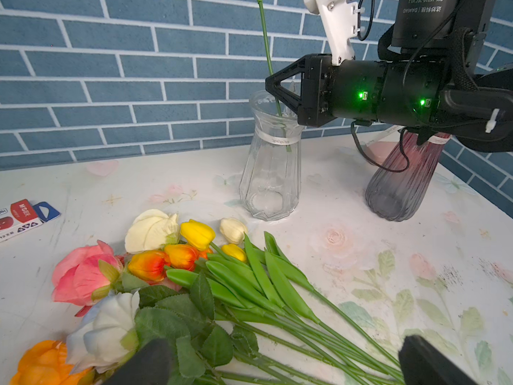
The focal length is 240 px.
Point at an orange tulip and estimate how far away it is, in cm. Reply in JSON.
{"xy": [145, 266], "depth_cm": 27.6}
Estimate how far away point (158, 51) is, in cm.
42.4
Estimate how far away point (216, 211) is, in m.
0.433
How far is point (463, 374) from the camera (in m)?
0.070
